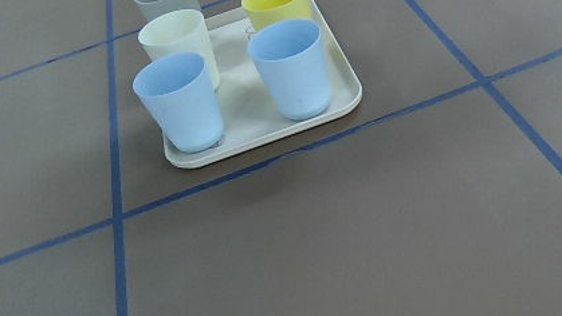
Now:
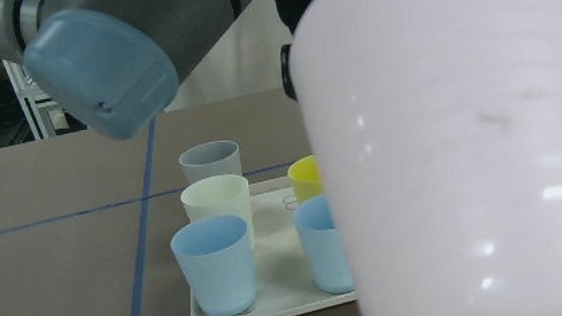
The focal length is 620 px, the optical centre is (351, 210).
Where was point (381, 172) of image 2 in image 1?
moved
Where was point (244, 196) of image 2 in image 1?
[201, 31]
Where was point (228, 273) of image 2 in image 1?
[192, 110]
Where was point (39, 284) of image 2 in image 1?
[20, 136]
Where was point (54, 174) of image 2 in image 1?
[16, 23]
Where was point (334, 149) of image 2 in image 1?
moved
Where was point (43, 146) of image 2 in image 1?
out of view
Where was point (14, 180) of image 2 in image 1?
out of view
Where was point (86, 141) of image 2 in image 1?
out of view
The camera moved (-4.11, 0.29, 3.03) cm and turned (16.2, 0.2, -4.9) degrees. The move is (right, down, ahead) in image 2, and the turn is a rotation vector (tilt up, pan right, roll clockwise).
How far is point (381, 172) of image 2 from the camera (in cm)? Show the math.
Match in image 1: it moved, so can't triangulate
Depth by eye ≈ 14.1 cm
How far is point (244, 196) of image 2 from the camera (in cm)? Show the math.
Match in image 1: (201, 31)
Lens distortion: small
Without the rotation = (201, 31) rotated by (-16.2, -0.2, 4.9) degrees = (213, 199)
Disparity in x = 213 − 244 = -31 px
Pixels from centre = 213 − 351 = -138 px
Depth = (focal length × move right − pixels from centre × move ahead) ÷ disparity = (620 × (-4.11) − (-138) × 3.03) ÷ (-31) = (-2548.2 − (-418.14)) ÷ (-31) = -2130.06 ÷ (-31) = 68.7 cm
